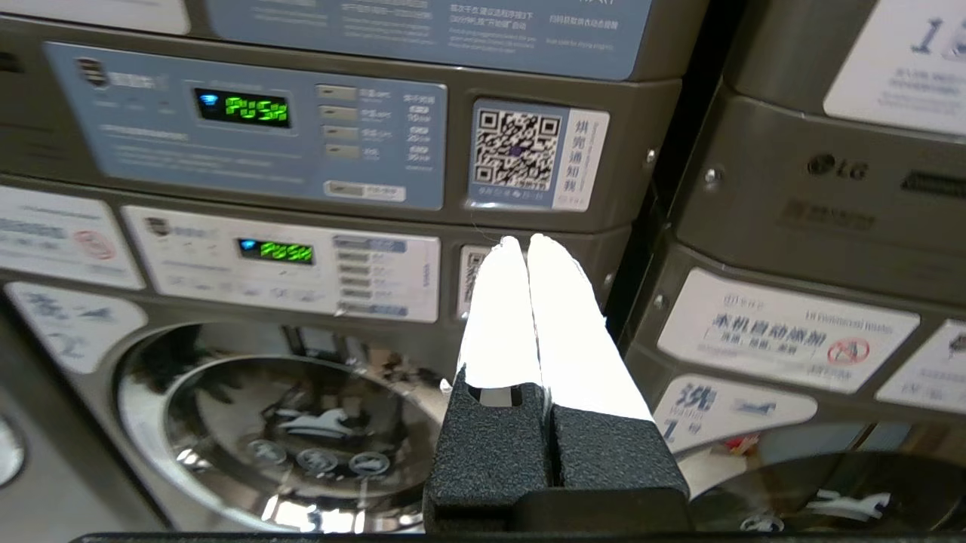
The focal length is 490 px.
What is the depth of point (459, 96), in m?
0.360
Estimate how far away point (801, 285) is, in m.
0.422
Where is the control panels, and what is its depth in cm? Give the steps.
Location: (249, 142)
Edge pixels: (72, 108), (444, 149)
Apparent size = √((444 − 72)² + (149 − 108)²) = 374 px
Actual size ≈ 29.2 cm
Distance from the camera = focal length × actual size ÷ apparent size = 490 × 29.2 ÷ 374 = 38.3 cm
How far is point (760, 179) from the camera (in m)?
0.377
